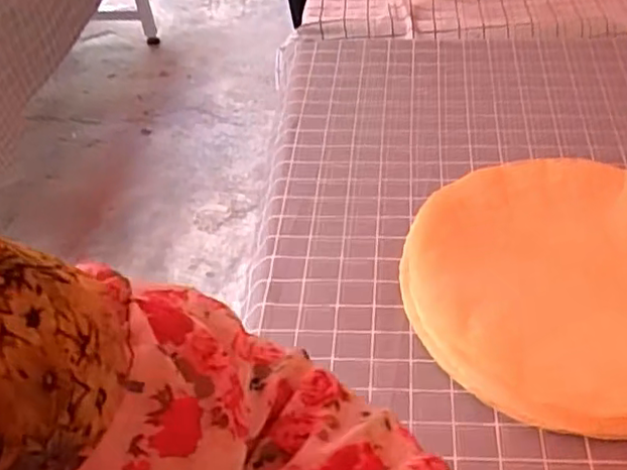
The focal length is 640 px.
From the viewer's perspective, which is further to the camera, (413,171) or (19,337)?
(413,171)

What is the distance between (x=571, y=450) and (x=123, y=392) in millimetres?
458

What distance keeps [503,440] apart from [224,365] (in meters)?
0.401

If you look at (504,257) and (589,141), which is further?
(589,141)

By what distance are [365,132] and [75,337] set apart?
725mm

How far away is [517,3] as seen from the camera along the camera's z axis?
3.753ft

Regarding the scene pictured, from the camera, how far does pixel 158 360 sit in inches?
8.99

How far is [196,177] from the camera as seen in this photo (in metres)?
2.078

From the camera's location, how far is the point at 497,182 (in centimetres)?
76.5

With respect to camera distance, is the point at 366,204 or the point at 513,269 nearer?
the point at 513,269

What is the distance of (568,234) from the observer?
0.692 meters

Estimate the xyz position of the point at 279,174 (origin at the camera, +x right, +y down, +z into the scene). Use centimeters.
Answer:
(-4.2, -7.7, 85.0)

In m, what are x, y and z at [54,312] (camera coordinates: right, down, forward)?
(-0.080, 0.024, 0.207)

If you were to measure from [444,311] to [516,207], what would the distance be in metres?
0.180

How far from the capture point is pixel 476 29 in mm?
1096

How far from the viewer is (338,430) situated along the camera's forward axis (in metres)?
0.255

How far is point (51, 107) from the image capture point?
237.1 centimetres

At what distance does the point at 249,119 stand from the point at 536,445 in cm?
168.1

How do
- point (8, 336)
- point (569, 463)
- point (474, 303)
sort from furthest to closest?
point (474, 303) > point (569, 463) > point (8, 336)

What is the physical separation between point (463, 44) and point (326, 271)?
51.3 centimetres

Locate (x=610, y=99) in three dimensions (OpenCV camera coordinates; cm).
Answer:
(43.5, -19.9, 92.9)

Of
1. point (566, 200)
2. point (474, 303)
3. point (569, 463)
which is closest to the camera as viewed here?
point (569, 463)

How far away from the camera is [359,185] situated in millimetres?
810
